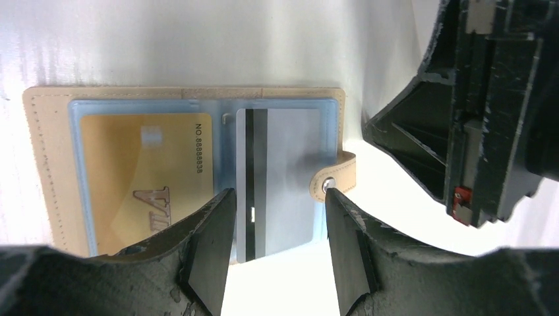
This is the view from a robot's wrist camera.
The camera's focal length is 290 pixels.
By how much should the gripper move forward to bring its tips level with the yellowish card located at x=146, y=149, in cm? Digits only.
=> 0.7
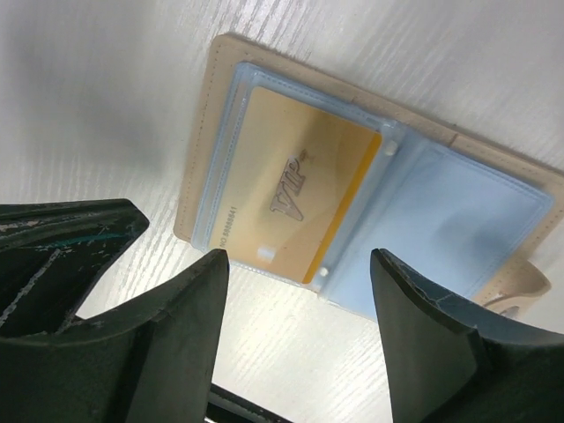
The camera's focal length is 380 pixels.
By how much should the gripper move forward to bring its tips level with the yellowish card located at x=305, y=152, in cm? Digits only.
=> 3.9
